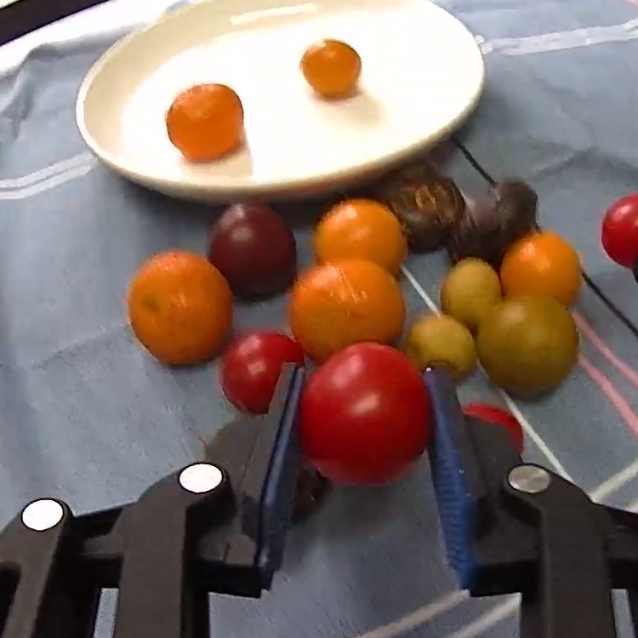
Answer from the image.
<question>Which object has less sideways clearance from the picture's left border, the large orange seen at (179,293) or the small red tomato seen at (362,407)?</question>
<answer>the large orange</answer>
<question>If a banner gradually covered the image from the top down, which of the small red tomato seen at (362,407) or the large orange seen at (179,293) would be hidden first?</question>
<answer>the large orange</answer>
<question>Would pushing the large orange seen at (179,293) to the right, as seen from the camera, move it toward the small red tomato seen at (362,407)?</question>
<answer>yes</answer>
